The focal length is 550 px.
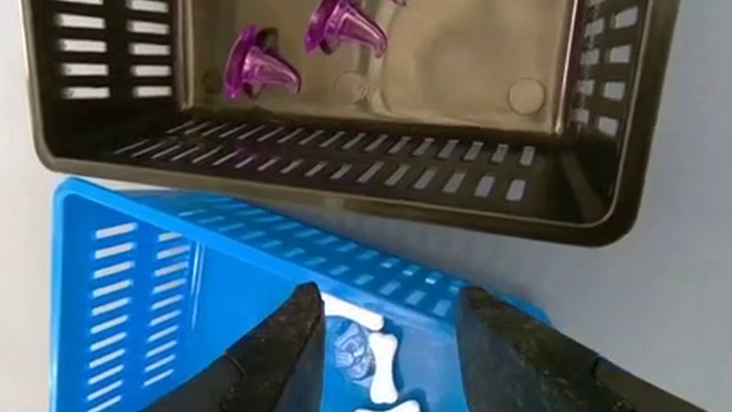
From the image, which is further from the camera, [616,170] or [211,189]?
[211,189]

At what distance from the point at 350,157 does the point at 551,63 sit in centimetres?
6.0

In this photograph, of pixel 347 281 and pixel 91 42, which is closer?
pixel 347 281

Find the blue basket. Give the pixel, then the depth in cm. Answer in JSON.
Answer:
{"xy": [142, 308], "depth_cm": 19.2}

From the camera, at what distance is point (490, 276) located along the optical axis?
17.2 cm

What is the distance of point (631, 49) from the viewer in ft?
0.342

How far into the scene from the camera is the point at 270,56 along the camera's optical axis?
0.176m

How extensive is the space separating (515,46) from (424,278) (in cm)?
6.9

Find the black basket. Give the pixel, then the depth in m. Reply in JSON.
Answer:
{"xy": [621, 96], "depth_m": 0.107}

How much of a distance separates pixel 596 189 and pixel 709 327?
7.0cm

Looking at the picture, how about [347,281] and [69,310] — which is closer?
[347,281]

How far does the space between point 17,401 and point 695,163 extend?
32.1 centimetres

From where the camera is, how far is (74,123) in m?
0.158

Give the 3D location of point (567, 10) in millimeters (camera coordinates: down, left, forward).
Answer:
(-51, -52, 147)

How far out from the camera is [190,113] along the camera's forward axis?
0.617ft

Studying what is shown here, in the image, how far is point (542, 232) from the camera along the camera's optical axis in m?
0.111

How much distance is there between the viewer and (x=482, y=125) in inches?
6.32

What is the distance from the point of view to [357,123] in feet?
0.560

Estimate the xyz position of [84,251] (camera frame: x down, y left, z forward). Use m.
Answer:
(0.014, 0.088, 0.163)
